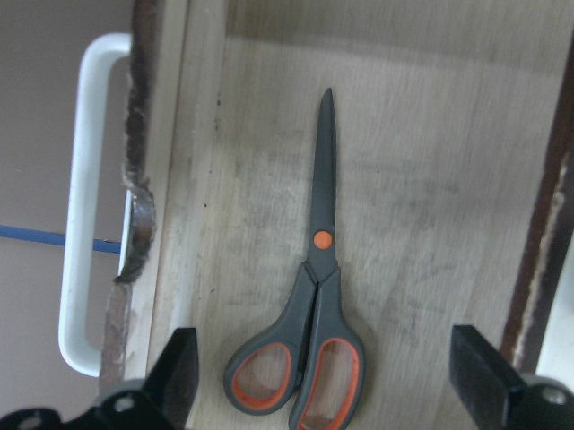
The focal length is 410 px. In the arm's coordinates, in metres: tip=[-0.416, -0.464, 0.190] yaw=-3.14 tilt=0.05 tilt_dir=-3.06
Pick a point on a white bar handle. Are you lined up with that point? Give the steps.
White bar handle: at (108, 48)
Spot straight below the gripper: (307, 313)
Gap right in the picture ~ -0.090 m
Gap up in the picture ~ 0.130 m
Picture right, in the arm's axes = (cos(yaw), sin(yaw)) = (cos(-3.14), sin(-3.14)) = (-1.000, -0.002)
Picture up, in the arm's axes = (-sin(yaw), cos(yaw)) = (0.002, -1.000)
Move = gap right * picture right + gap up * picture up = -0.090 * (-1.000, -0.002) + 0.130 * (0.002, -1.000) = (0.090, -0.130) m
New position = tip + move = (-0.416, -0.464) + (0.090, -0.130) = (-0.326, -0.594) m
Length of the move = sqrt(0.090**2 + (-0.130)**2) = 0.158 m
Lined up (within 0.02 m)? 0.158 >= 0.02, so no
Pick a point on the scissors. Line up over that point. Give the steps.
Scissors: at (309, 349)
Spot straight below the gripper: (307, 313)
Gap right in the picture ~ 0.001 m
Gap up in the picture ~ -0.021 m
Picture right, in the arm's axes = (cos(yaw), sin(yaw)) = (cos(-3.14), sin(-3.14)) = (-1.000, -0.002)
Picture up, in the arm's axes = (-sin(yaw), cos(yaw)) = (0.002, -1.000)
Move = gap right * picture right + gap up * picture up = 0.001 * (-1.000, -0.002) + (-0.021) * (0.002, -1.000) = (-0.001, 0.021) m
New position = tip + move = (-0.416, -0.464) + (-0.001, 0.021) = (-0.417, -0.443) m
Length of the move = sqrt((-0.001)**2 + 0.021**2) = 0.021 m
Lined up before the move (within 0.02 m)? 0.021 >= 0.02, so no
